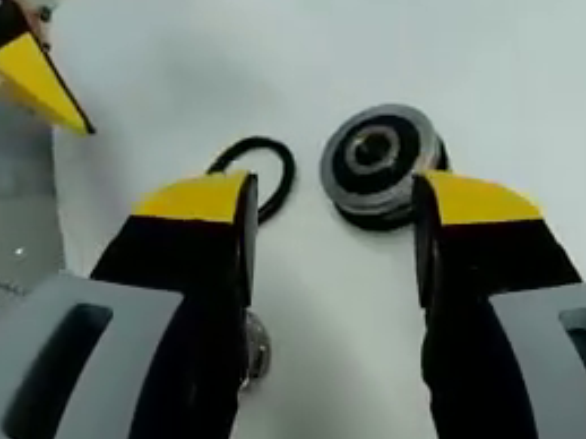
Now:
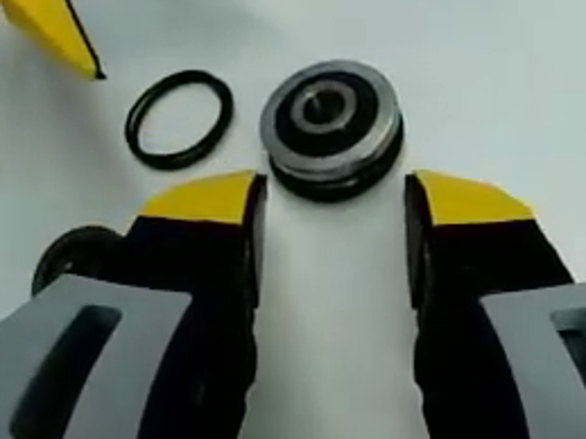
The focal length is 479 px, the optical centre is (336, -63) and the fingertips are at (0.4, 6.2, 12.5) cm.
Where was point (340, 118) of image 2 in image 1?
[388, 157]
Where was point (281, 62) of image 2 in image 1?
[329, 115]
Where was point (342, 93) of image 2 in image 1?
[386, 135]
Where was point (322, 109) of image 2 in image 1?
[370, 152]
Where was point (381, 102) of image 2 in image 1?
[421, 136]
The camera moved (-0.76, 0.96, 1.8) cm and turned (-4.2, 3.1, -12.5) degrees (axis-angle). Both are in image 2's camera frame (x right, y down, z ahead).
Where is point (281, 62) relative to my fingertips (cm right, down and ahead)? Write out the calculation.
Same point in image 1: (329, 115)
Lens distortion: too large to triangulate
Depth by eye ≈ 18.3 cm
Right of the camera ≈ -2.2 cm
Down from the camera ≈ 4.9 cm
From the fingertips = (right, down, depth) - fingertips = (-2.2, 4.9, 18.3) - (0.4, 6.2, 12.5) = (-2.6, -1.3, 5.8) cm
Between the fingers? no
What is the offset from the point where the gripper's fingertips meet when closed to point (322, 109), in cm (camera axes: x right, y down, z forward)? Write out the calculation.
Same point in image 1: (370, 152)
Lens distortion: significant, but it mostly cancels in the depth
With the camera's turn undone = (370, 152) rotated by (4.2, -3.1, 12.5) degrees = (301, 111)
Shift in x = 301 - 322 = -21 px
Pixels from centre = 301 - 336 = -35 px
Depth = (focal length × move right - pixels from centre × move ahead) / shift = (479 × (-0.76) - (-35) × 1.8) / (-21) = (-364.04 - (-63)) / (-21) = -301.04 / (-21) = 14.3 cm
Right of the camera ≈ -0.4 cm
Down from the camera ≈ 5.4 cm
From the fingertips = (right, down, depth) - fingertips = (-0.4, 5.4, 14.3) - (0.4, 6.2, 12.5) = (-0.8, -0.8, 1.8) cm
Between the fingers? no
